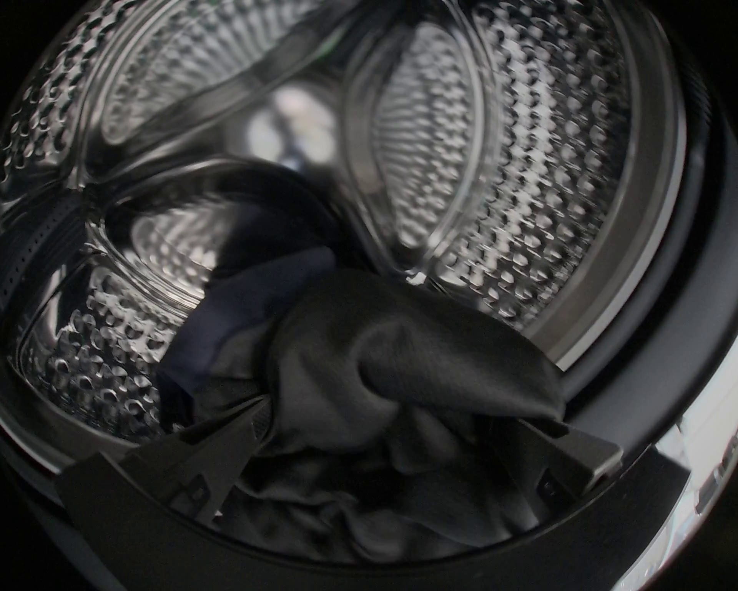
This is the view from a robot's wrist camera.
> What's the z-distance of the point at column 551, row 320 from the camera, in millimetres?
192
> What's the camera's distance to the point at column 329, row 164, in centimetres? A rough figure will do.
16
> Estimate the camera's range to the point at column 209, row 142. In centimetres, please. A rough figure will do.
11
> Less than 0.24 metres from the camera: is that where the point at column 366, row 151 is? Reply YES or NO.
YES
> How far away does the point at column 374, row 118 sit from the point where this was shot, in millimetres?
137
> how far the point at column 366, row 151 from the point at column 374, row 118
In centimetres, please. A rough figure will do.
3
